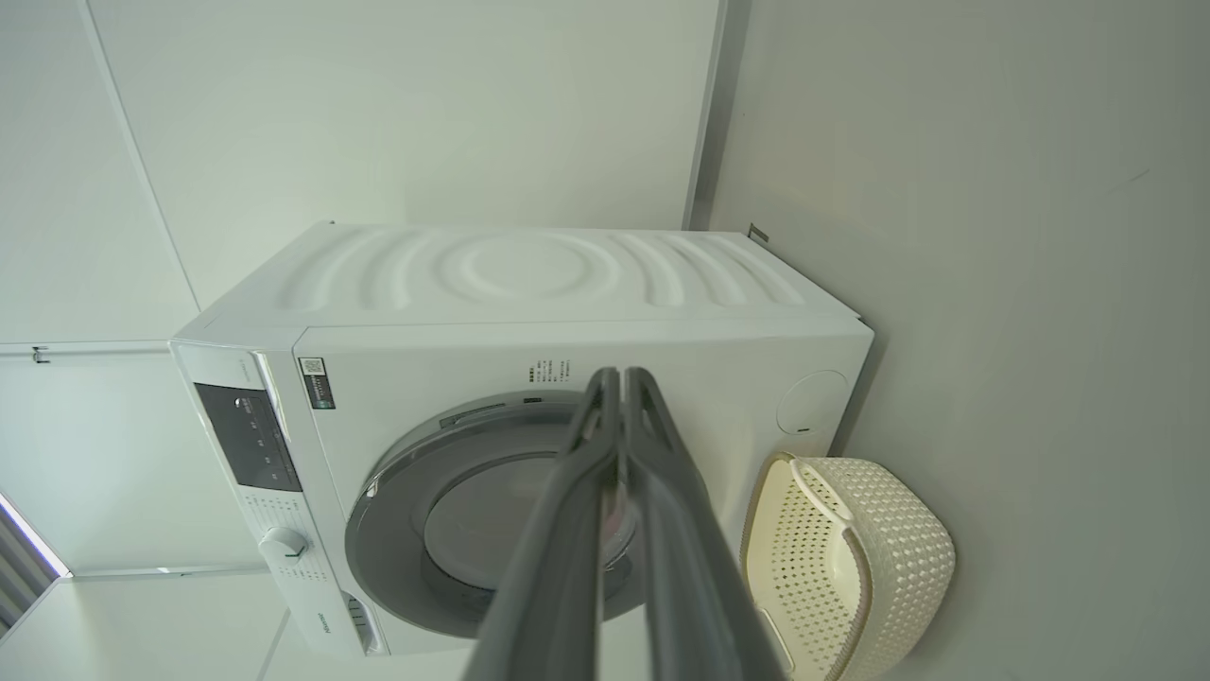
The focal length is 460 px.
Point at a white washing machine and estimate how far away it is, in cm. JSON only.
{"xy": [388, 362], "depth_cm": 47.5}
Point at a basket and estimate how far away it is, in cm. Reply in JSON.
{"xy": [821, 568], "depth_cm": 67.7}
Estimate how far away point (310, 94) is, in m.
0.817
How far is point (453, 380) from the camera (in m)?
0.498
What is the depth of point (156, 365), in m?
1.034
